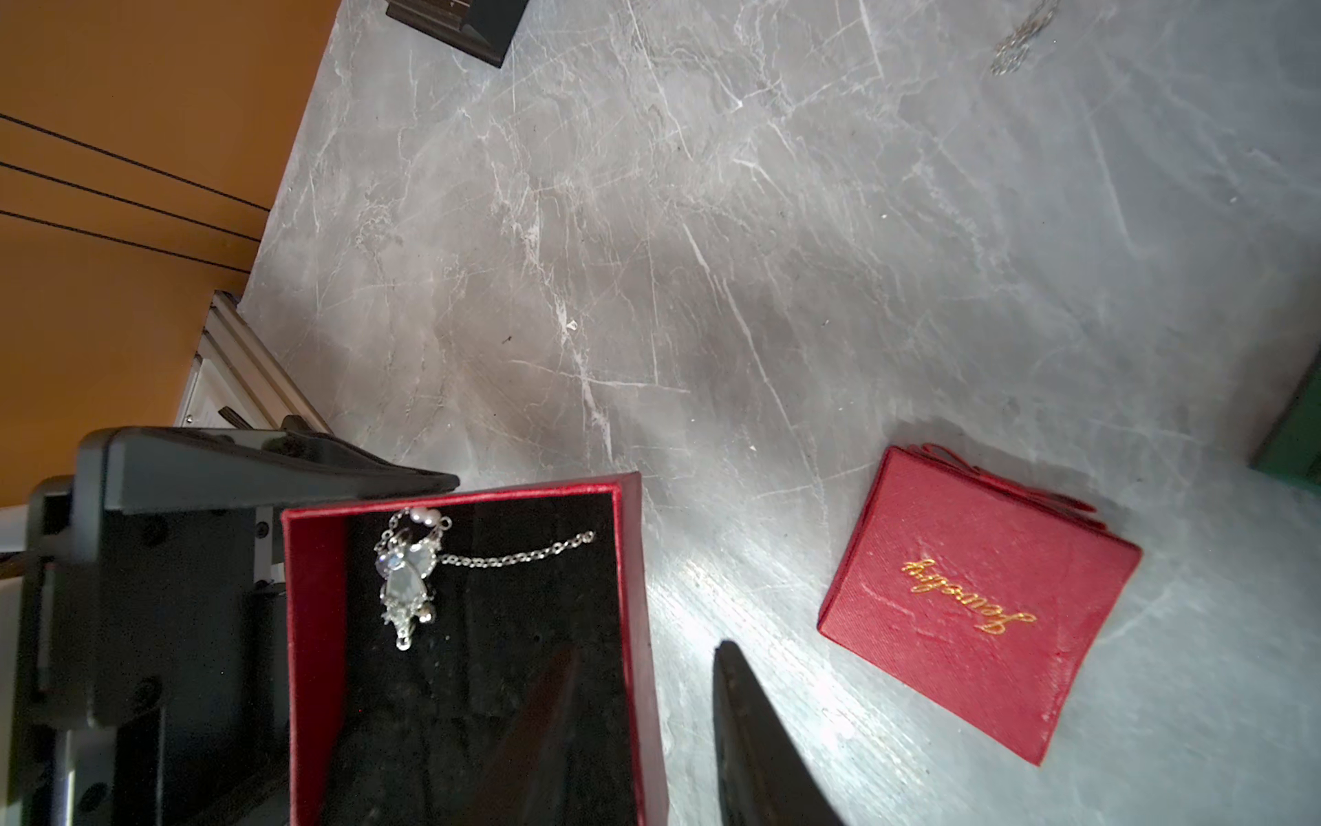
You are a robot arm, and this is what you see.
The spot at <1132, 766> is 0 millimetres above the tabletop.
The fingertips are 158 millimetres off the tabletop.
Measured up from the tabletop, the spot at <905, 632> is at 19 millimetres.
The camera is 246 millimetres above the tabletop.
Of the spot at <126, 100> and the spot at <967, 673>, the spot at <126, 100> is higher.
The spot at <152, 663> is 190 millimetres above the tabletop.
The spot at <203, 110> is 48 millimetres above the tabletop.
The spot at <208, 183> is 31 millimetres above the tabletop.
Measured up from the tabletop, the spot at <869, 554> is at 20 millimetres.
